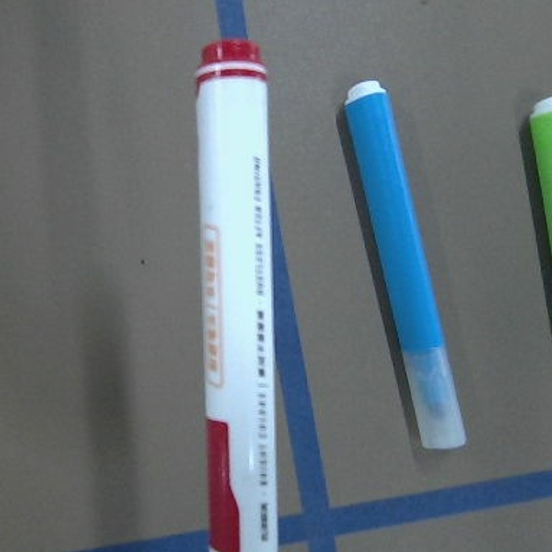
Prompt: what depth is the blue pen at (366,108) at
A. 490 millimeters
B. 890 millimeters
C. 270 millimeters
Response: C

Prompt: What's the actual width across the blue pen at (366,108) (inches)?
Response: 0.7 inches

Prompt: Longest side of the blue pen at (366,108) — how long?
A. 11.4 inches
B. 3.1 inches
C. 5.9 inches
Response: C

